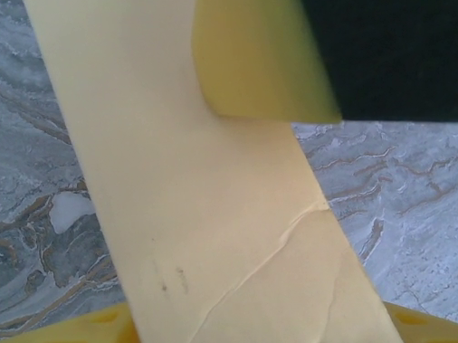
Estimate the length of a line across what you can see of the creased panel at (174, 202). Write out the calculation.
Actual span ≈ 4.1 cm
Edges: (102, 228), (304, 156)
Apparent span = sqrt((304 - 102)^2 + (228 - 156)^2) = 214 px
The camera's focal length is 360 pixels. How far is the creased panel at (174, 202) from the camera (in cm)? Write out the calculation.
Depth = focal length * actual span / apparent span = 360 * 4.1 / 214 = 6.9 cm
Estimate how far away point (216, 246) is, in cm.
6.5
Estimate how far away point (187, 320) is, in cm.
6.1
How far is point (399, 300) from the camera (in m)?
0.176
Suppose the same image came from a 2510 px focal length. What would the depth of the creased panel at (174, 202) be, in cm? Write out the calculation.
Depth = focal length * actual span / apparent span = 2510 * 4.1 / 214 = 48.1 cm
